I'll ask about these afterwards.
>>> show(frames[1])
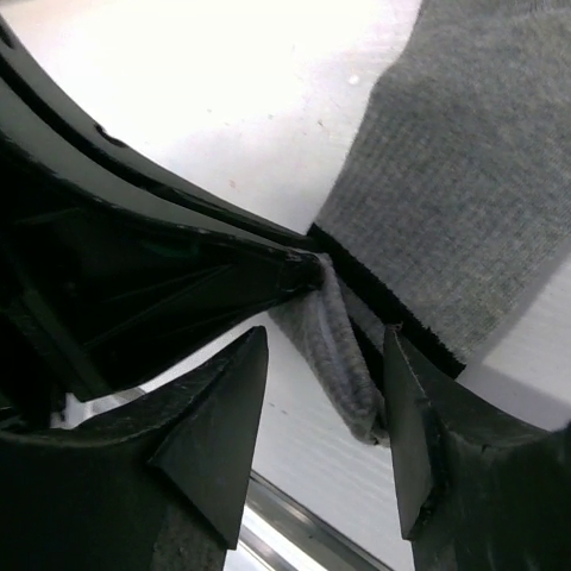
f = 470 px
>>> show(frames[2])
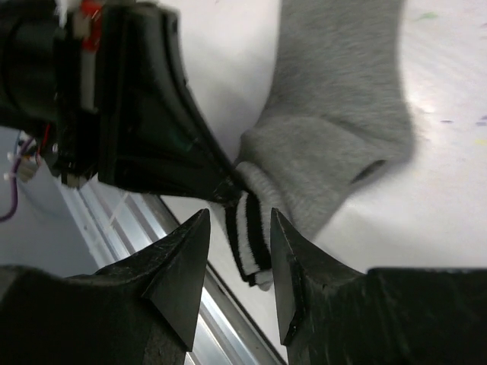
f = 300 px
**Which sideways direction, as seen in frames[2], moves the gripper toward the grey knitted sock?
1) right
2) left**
1) right

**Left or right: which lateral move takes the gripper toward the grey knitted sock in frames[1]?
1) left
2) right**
2) right

